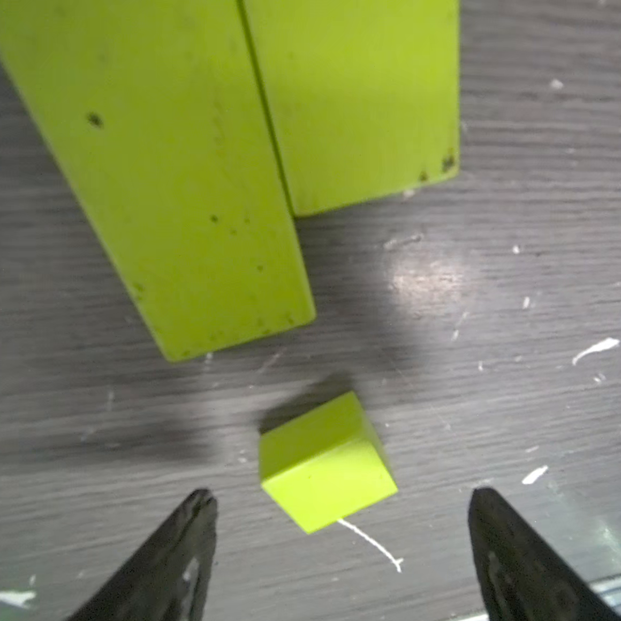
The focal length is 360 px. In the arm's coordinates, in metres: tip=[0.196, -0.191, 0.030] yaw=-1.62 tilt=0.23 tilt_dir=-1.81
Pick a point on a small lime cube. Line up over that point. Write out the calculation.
Small lime cube: at (325, 461)
Going straight down, the gripper lands at: (334, 503)
Gap right in the picture ~ -0.002 m
Gap up in the picture ~ 0.016 m
Picture right, in the arm's axes = (cos(yaw), sin(yaw)) = (cos(-1.62), sin(-1.62)) = (-0.049, -0.999)
Picture up, in the arm's axes = (-sin(yaw), cos(yaw)) = (0.999, -0.049)
Move = gap right * picture right + gap up * picture up = -0.002 * (-0.049, -0.999) + 0.016 * (0.999, -0.049) = (0.016, 0.001) m
New position = tip + move = (0.196, -0.191) + (0.016, 0.001) = (0.212, -0.190) m
Length of the move = sqrt(0.016**2 + 0.001**2) = 0.016 m
Lined up before moving (within 0.02 m)? 0.016 < 0.02, so yes
